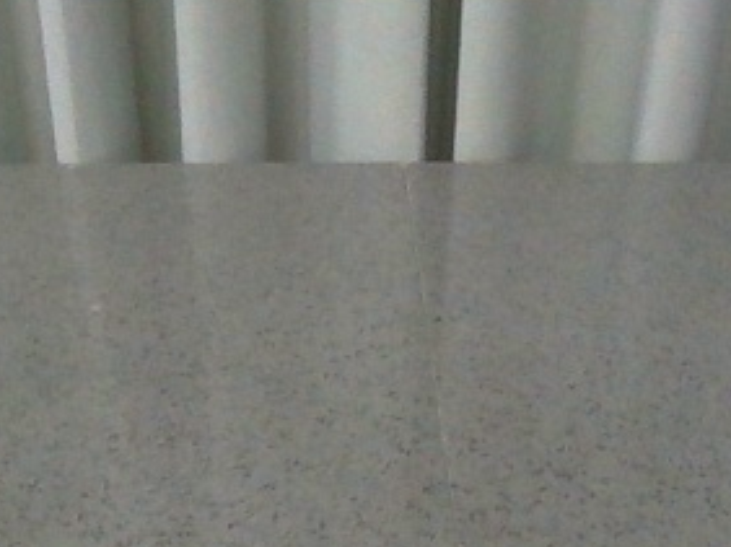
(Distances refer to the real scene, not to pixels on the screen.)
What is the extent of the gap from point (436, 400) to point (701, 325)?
0.147 m

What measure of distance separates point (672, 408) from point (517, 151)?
1.006 ft

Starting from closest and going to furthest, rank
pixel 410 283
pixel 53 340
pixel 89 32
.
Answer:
pixel 53 340
pixel 410 283
pixel 89 32

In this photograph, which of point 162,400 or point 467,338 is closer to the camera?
point 162,400

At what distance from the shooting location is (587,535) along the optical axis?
355 millimetres

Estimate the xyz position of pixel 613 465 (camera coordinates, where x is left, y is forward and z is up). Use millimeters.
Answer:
(-93, 393, -73)

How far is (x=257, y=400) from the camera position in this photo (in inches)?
16.63

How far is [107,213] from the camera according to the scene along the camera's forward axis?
0.591m

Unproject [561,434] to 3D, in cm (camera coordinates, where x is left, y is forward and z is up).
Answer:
(-7.7, 40.9, -6.4)

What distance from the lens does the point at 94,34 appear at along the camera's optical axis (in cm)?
66.3

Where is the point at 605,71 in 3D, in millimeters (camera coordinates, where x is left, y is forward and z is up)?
(-155, 694, 131)

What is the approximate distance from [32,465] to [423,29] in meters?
0.397

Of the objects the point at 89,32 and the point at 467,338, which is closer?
the point at 467,338

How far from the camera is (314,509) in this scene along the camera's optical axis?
1.185ft

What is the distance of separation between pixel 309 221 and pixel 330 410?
18.8 centimetres

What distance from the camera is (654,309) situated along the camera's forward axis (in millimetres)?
507

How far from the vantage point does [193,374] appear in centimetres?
44.0

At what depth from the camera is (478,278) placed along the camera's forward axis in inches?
20.88

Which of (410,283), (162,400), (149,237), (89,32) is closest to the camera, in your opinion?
(162,400)

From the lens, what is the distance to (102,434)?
15.64 inches

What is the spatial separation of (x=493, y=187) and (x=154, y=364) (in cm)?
27.0

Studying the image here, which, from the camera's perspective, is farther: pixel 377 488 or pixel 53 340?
pixel 53 340

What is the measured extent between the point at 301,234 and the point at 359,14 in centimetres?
17.0
